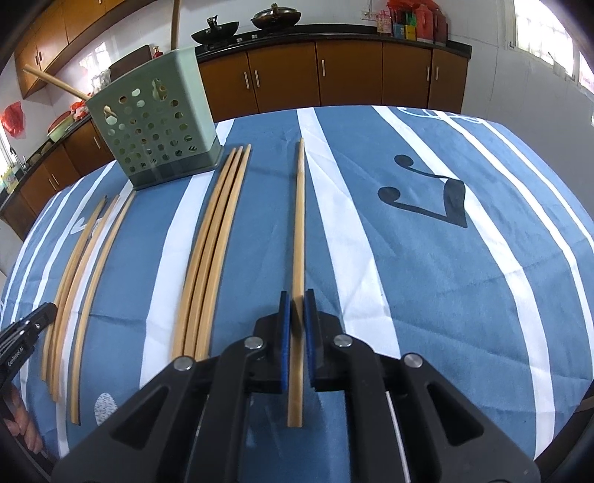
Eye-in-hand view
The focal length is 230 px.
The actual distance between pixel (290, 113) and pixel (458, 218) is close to 285 millimeters.
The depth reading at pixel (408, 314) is 116 millimeters.
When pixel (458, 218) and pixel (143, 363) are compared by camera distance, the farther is pixel (458, 218).
